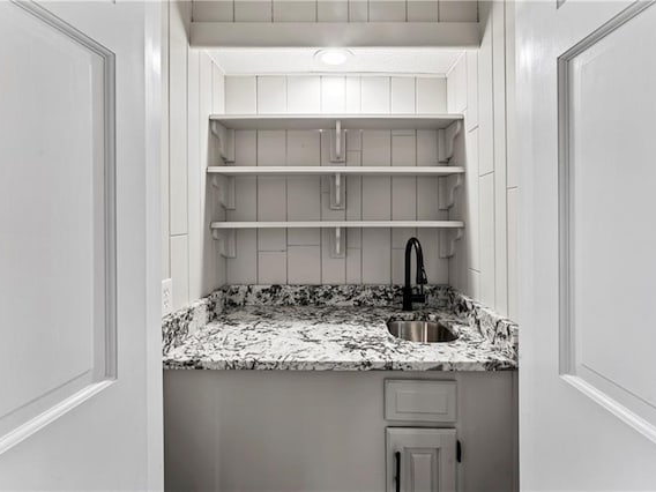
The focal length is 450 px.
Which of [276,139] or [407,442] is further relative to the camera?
[276,139]

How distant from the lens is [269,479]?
1329 millimetres

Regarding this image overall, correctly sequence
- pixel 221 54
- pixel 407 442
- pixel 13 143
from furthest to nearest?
pixel 221 54, pixel 407 442, pixel 13 143

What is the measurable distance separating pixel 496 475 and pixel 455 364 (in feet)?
1.16

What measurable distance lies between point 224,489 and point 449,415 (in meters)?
0.69

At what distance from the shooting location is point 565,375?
632 millimetres

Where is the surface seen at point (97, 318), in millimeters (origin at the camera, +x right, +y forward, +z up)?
(-295, 589, -93)

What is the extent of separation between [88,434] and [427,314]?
1468 millimetres

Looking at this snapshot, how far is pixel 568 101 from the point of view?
0.61 m

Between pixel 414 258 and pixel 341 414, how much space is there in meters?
0.92

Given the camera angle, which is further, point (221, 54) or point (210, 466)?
point (221, 54)

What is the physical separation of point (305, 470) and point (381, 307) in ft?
2.82

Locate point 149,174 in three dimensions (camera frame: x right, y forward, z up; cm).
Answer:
(-28, 71, 11)

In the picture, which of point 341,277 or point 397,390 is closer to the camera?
point 397,390

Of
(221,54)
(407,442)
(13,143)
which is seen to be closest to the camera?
(13,143)

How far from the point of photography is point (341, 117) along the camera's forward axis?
1853 mm

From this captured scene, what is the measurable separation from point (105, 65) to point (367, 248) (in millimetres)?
1569

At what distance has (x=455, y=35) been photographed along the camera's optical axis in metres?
1.69

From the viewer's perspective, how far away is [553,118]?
0.64m

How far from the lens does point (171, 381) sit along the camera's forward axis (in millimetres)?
1344

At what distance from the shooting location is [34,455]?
0.48m

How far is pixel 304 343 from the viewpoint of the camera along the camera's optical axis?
144cm

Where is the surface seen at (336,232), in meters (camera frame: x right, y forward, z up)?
(0.04, 1.98, 0.06)
